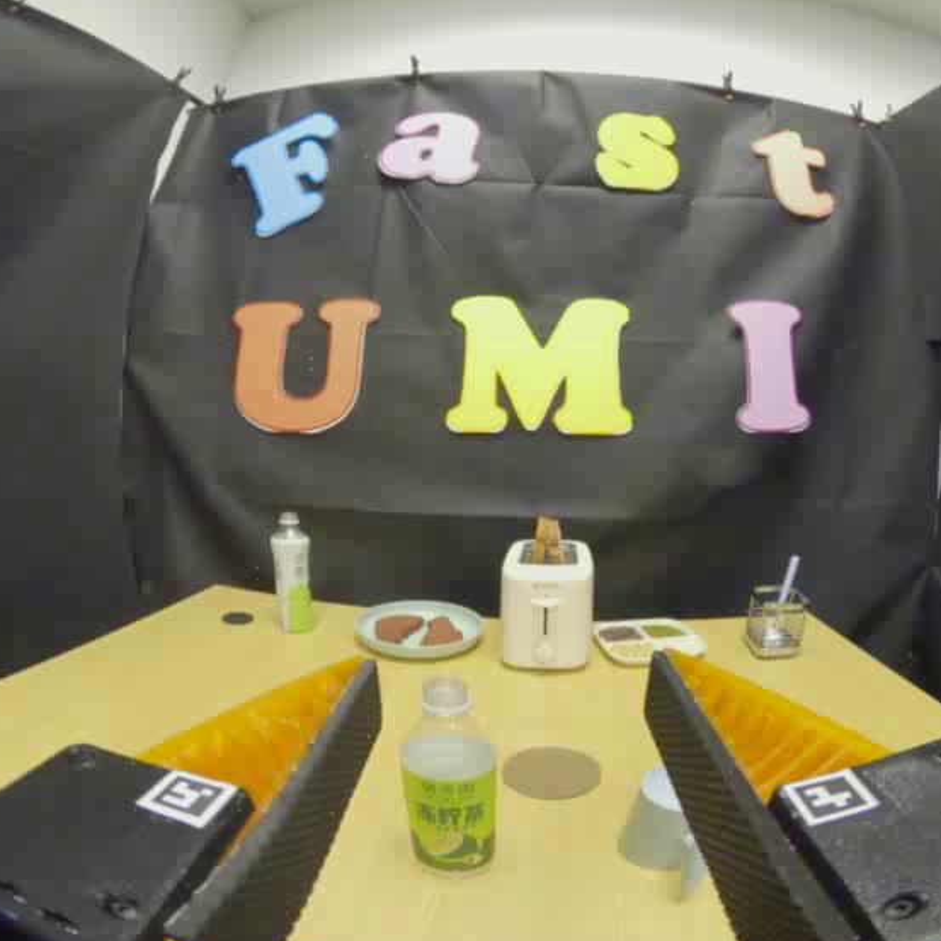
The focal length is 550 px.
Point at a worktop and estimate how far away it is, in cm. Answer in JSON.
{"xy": [116, 686], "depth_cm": 47.2}
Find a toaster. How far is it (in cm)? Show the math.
Location: (548, 601)
Opposite edges: (501, 604), (591, 604)
Size in the image = 591 - 501 = 90 px
Real size: about 12.1 cm
Depth = focal length * real size / size in the image = 550 * 12.1 / 90 = 73.9 cm
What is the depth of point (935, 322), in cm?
89.9
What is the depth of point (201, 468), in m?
0.99
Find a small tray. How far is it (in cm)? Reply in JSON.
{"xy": [649, 640], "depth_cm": 76.5}
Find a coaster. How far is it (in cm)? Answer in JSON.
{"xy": [552, 771], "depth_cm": 43.3}
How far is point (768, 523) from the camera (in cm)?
96.0
